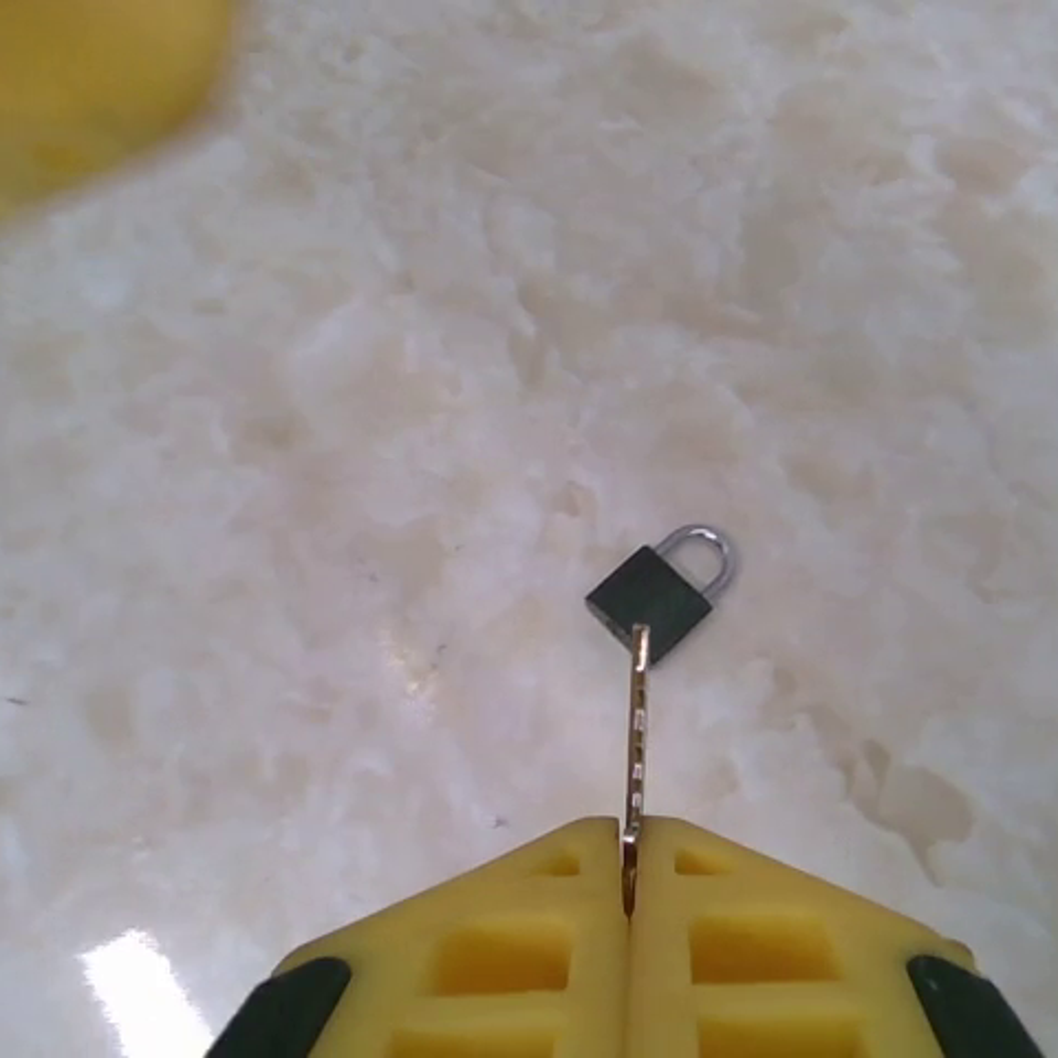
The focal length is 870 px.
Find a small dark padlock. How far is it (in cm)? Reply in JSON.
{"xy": [646, 594], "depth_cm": 28.3}
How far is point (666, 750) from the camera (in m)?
0.273
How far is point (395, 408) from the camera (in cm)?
32.7
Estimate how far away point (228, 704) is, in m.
0.280
